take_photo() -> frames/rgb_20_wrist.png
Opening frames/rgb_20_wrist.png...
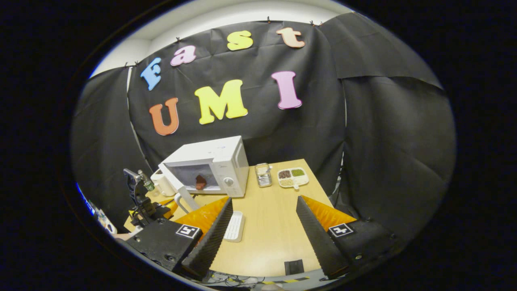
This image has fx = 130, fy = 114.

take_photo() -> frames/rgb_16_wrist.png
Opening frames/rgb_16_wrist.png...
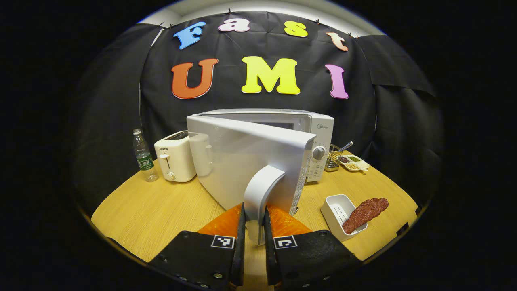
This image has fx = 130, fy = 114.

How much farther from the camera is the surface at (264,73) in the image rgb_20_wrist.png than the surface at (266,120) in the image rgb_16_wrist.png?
414 mm.
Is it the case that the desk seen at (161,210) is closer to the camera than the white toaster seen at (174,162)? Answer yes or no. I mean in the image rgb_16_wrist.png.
Yes.
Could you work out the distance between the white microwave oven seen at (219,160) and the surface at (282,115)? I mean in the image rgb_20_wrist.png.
544 mm.
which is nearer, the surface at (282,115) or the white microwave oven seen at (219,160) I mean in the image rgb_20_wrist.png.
The white microwave oven seen at (219,160).
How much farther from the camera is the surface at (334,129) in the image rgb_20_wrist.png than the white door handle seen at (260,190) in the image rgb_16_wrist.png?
735 mm.
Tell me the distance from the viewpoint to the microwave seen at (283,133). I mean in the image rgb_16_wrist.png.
114 mm.
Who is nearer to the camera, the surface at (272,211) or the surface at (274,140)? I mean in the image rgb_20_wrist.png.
The surface at (272,211).
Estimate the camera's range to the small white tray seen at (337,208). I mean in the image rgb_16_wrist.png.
253 mm.
